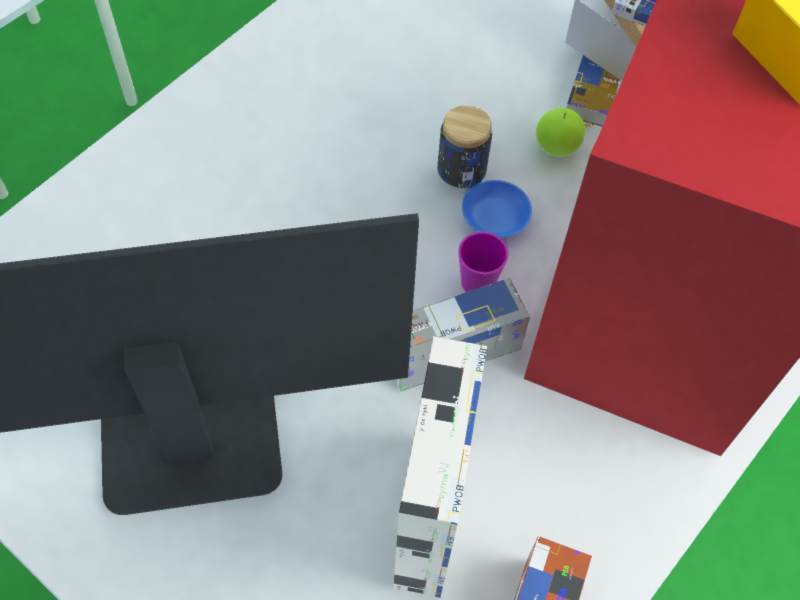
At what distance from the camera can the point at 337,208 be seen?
1.511 m

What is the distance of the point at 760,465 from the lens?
211.6 cm

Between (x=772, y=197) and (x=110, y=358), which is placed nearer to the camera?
(x=772, y=197)

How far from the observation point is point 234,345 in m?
1.118

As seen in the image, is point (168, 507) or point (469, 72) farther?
point (469, 72)

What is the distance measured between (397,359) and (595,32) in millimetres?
662

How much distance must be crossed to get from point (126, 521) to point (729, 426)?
73.9 centimetres

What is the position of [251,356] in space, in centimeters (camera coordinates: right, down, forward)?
(-16.2, 6.2, 114.6)

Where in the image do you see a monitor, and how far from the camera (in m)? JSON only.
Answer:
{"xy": [202, 348], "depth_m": 1.112}

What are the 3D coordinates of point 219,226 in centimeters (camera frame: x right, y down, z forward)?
(-25.6, -10.4, 149.1)

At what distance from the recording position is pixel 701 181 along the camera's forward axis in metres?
0.951

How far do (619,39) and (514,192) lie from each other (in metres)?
0.279

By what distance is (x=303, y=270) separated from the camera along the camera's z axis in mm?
1008

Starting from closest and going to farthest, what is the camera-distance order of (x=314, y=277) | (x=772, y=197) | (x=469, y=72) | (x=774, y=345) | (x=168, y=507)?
(x=772, y=197) < (x=314, y=277) < (x=774, y=345) < (x=168, y=507) < (x=469, y=72)

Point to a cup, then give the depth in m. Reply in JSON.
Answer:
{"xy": [481, 259], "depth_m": 1.446}

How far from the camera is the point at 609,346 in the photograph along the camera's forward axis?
48.34 inches

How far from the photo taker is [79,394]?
3.803ft

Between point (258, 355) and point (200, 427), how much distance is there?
0.140 m

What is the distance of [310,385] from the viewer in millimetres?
1234
